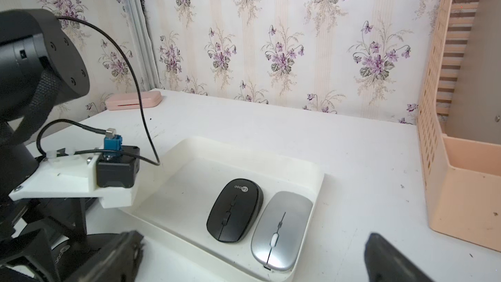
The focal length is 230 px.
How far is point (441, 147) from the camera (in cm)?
28.4
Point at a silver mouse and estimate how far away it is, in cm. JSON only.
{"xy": [281, 230], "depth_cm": 28.8}
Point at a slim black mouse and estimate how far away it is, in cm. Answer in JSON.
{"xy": [234, 209], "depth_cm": 31.3}
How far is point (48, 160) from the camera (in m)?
0.219
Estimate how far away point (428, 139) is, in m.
0.379
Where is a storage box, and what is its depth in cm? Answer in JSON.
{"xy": [234, 280], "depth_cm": 24.4}
